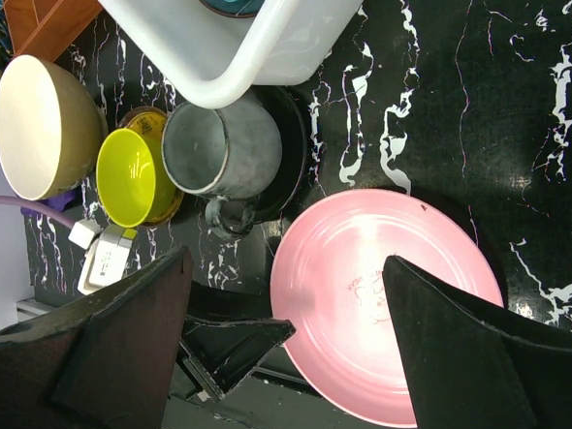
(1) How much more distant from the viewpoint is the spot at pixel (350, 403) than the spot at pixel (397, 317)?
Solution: 20.6 cm.
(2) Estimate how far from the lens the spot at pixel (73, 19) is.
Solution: Somewhere near 52.1 cm.
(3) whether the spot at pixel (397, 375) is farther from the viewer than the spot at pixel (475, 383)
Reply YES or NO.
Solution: YES
